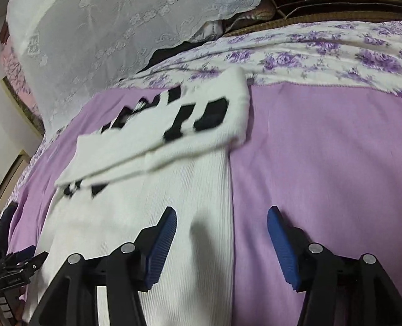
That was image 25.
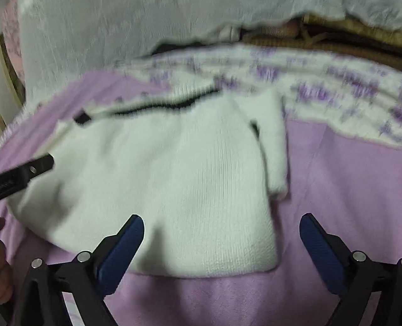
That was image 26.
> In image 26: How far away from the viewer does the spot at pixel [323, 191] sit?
12.6 centimetres.
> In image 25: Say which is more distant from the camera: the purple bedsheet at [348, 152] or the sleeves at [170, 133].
The sleeves.
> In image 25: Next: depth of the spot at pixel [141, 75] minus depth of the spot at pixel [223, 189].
43.5 centimetres.
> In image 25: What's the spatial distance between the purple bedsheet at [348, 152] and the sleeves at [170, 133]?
18.1 centimetres.
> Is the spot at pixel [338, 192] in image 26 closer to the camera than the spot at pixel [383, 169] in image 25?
Nope.
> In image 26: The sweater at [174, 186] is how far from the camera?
15.4 centimetres.
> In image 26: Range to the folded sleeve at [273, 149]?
16.4 centimetres.
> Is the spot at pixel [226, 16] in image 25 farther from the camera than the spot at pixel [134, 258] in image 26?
Yep.
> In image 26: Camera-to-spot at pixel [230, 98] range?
23.8 centimetres.
